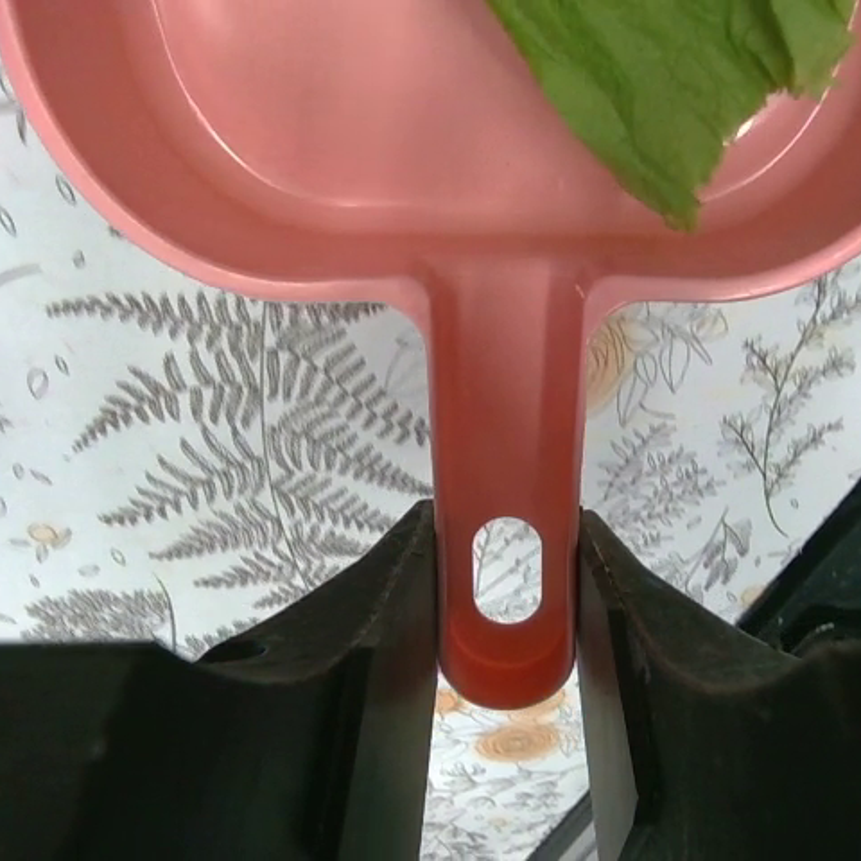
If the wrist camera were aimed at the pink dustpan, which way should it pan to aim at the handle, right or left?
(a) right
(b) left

a

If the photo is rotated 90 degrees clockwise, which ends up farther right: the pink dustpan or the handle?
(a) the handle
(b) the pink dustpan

b

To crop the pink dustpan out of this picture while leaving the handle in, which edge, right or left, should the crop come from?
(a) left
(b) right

a

